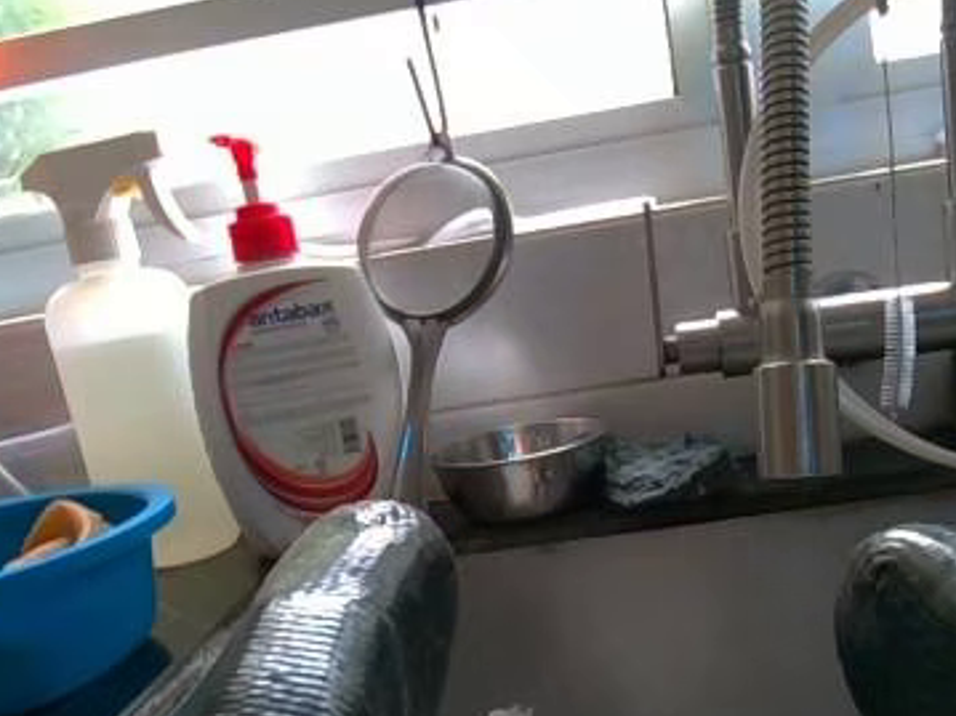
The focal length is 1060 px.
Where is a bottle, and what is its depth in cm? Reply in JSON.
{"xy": [118, 320], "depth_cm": 50.0}
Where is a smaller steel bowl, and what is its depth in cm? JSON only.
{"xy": [528, 469], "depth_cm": 48.5}
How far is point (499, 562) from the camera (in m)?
0.500
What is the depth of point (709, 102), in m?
0.591
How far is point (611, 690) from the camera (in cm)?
51.3
